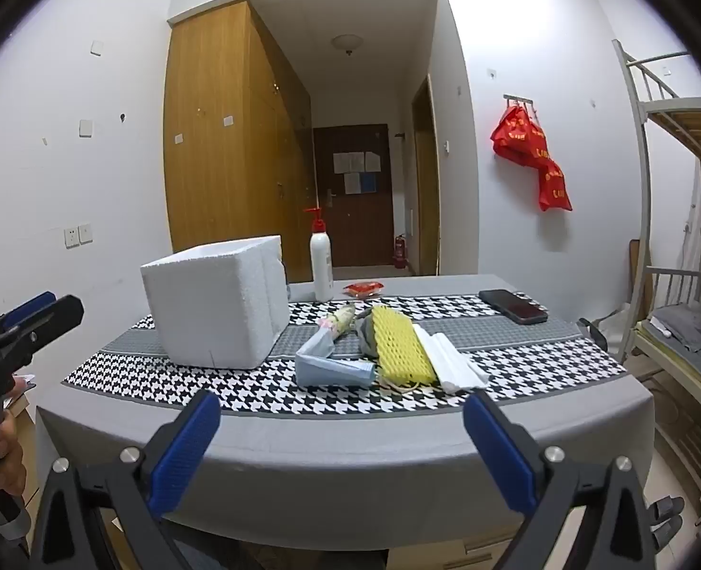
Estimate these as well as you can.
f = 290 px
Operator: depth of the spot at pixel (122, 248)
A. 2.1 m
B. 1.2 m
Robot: B
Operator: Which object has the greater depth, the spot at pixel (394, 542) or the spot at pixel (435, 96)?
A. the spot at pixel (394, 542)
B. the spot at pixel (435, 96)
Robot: B
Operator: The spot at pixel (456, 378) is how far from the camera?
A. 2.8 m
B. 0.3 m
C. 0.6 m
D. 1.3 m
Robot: B
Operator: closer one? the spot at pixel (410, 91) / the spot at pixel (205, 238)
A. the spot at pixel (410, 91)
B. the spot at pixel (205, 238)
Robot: B
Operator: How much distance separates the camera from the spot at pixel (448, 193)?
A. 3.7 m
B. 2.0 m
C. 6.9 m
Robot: B
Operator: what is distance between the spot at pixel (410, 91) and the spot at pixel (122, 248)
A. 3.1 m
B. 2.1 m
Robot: A
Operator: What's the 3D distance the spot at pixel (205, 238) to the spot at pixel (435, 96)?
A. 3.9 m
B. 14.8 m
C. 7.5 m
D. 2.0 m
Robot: D
